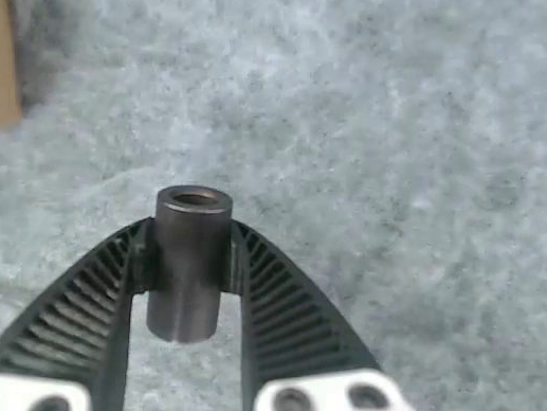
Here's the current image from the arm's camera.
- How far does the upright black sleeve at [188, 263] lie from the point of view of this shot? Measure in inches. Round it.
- Approx. 5 in.
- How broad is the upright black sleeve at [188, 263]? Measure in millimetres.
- Approx. 17 mm.
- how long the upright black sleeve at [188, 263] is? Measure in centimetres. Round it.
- Approx. 4 cm.
